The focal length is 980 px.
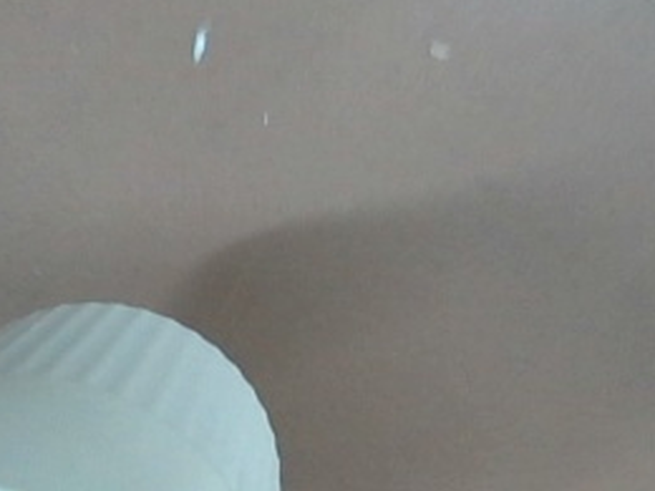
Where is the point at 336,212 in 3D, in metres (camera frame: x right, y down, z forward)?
(0.002, -0.009, 0.265)

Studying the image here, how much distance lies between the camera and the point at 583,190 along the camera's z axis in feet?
0.86

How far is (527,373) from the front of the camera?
271 millimetres

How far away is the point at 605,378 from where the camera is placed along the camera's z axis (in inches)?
10.64

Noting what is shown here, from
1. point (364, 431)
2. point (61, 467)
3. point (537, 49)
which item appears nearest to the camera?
point (61, 467)

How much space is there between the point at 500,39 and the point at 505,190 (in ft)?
0.13

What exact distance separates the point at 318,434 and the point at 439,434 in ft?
0.11

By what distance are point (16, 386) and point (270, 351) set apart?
129mm

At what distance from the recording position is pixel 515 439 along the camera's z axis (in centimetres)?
27.4

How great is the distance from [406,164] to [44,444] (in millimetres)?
152

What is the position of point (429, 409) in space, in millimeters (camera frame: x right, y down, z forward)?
(29, 46, 274)

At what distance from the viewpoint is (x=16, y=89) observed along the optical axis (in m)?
0.26

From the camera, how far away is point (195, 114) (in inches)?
10.26

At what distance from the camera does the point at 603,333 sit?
0.27 meters

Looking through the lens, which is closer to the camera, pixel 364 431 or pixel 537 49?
pixel 537 49

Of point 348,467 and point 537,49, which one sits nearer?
point 537,49

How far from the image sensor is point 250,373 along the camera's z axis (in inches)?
10.75

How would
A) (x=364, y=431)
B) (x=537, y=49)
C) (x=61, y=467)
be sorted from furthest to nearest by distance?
(x=364, y=431)
(x=537, y=49)
(x=61, y=467)

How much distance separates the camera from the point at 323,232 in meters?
0.27

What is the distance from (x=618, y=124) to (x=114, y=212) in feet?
0.45

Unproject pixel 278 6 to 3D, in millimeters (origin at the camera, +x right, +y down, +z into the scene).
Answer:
(-13, -63, 256)

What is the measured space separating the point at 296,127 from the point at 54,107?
0.213 feet
